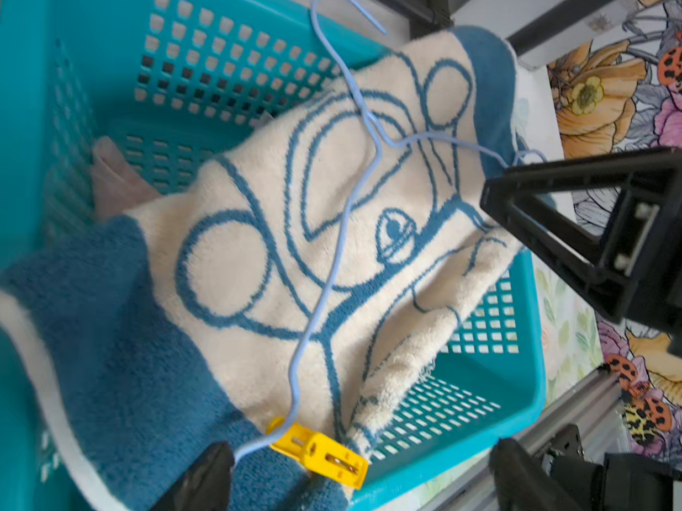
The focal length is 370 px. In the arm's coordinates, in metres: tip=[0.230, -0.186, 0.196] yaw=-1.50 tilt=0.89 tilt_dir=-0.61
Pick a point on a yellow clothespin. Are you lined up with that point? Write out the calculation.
Yellow clothespin: at (307, 446)
Where the gripper would land if lowered straight down: (245, 407)
Error right in the image ≈ 0.019 m
Error up in the image ≈ -0.013 m
Image right, in the arm's axes = (cos(yaw), sin(yaw)) = (cos(-1.50), sin(-1.50)) = (0.071, -0.997)
Image up, in the arm's axes = (-sin(yaw), cos(yaw)) = (0.997, 0.071)
Move = error right × image right + error up × image up = 0.019 × (0.071, -0.997) + (-0.013) × (0.997, 0.071) = (-0.012, -0.020) m
Target = tip + move = (0.230, -0.186) + (-0.012, -0.020) = (0.218, -0.206) m
Distance to move = √((-0.012)² + (-0.020)²) = 0.023 m
Lined up (within 0.02 m)? 0.023 ≥ 0.02, so no
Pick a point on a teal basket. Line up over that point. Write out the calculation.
Teal basket: at (144, 48)
Where the gripper would land if lowered straight down: (245, 407)
Error right in the image ≈ -0.048 m
Error up in the image ≈ 0.174 m
Image right, in the arm's axes = (cos(yaw), sin(yaw)) = (cos(-1.50), sin(-1.50)) = (0.071, -0.997)
Image up, in the arm's axes = (-sin(yaw), cos(yaw)) = (0.997, 0.071)
Move = error right × image right + error up × image up = -0.048 × (0.071, -0.997) + 0.174 × (0.997, 0.071) = (0.170, 0.060) m
Target = tip + move = (0.230, -0.186) + (0.170, 0.060) = (0.400, -0.126) m
Distance to move = √(0.170² + 0.060²) = 0.180 m
Already lined up (within 0.02 m)? 0.180 ≥ 0.02, so no
